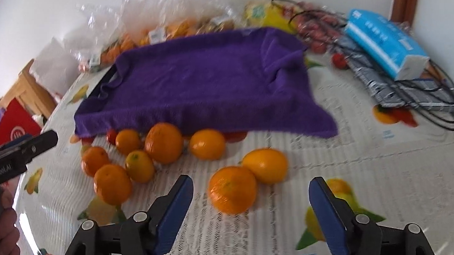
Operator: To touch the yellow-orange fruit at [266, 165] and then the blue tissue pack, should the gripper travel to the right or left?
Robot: Right
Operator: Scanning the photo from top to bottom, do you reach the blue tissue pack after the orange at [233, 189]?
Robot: No
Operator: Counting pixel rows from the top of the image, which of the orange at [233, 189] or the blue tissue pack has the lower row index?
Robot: The blue tissue pack
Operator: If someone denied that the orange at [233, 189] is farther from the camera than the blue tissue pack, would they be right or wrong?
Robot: Right
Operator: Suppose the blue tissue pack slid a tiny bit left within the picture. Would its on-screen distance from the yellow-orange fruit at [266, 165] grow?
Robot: No
